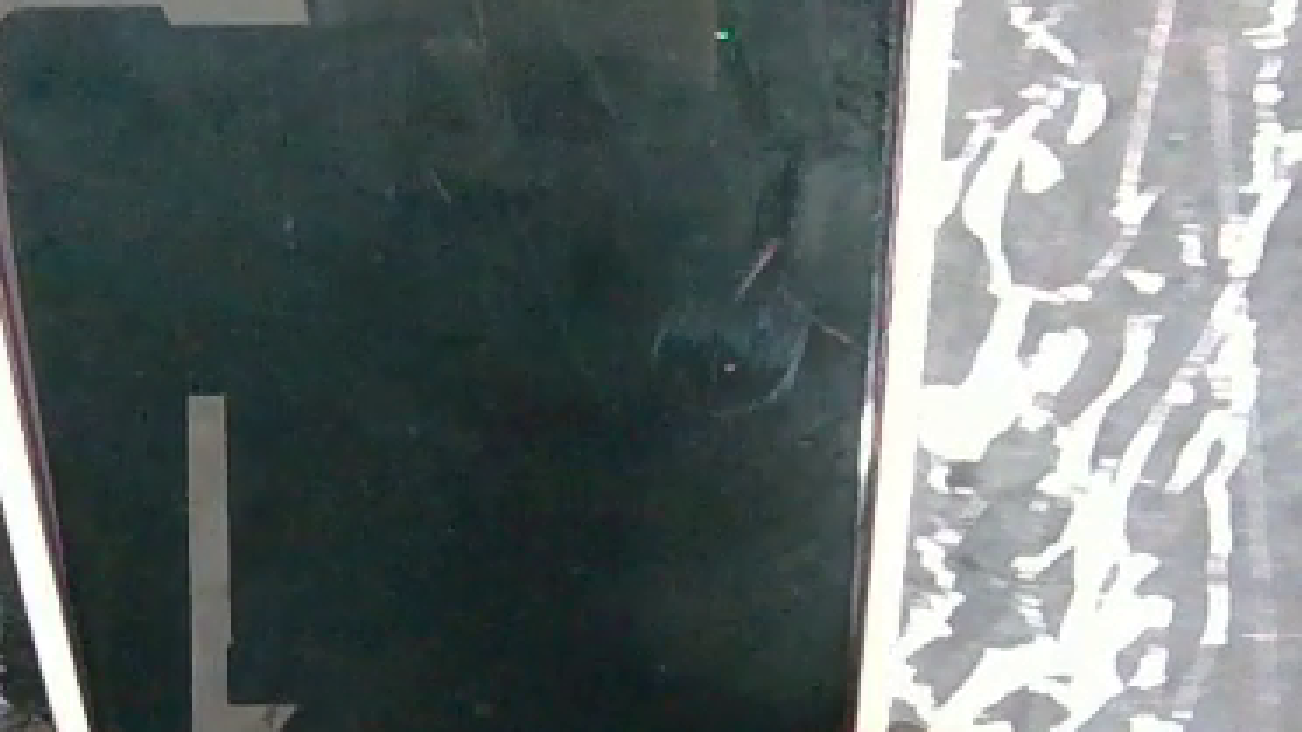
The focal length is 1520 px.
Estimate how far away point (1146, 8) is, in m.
0.170
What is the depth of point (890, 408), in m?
0.129
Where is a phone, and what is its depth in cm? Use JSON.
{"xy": [428, 19], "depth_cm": 11.3}
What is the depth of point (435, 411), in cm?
12.5
